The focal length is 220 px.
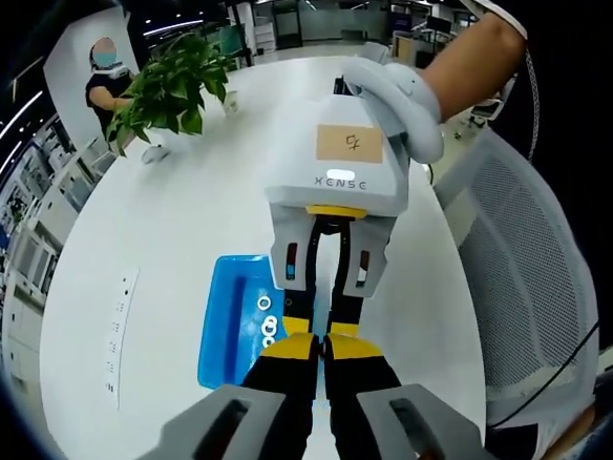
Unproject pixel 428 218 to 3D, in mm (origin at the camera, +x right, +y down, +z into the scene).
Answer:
(204, -19, 331)

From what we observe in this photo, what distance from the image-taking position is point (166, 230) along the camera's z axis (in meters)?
0.390

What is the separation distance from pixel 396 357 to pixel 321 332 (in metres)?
0.099

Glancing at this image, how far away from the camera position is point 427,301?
25.4 centimetres

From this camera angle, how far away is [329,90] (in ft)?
2.359

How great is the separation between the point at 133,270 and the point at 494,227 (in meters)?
0.662

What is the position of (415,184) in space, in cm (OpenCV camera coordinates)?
(20.6, -8.8, 38.1)

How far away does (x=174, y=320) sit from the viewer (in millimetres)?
277

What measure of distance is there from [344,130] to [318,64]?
4.477 feet

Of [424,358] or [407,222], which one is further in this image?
[407,222]

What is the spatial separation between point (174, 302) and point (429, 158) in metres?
0.370

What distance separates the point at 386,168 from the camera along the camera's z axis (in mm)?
75

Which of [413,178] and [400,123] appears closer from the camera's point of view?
[400,123]

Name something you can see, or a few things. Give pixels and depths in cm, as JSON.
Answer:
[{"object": "container", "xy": [226, 333], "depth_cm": 25.3}]

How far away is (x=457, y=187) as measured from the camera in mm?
330

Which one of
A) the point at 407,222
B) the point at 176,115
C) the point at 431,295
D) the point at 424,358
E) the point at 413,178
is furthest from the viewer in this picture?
the point at 176,115

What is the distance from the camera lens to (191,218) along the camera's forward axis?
39.6 cm

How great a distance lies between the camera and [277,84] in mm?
847
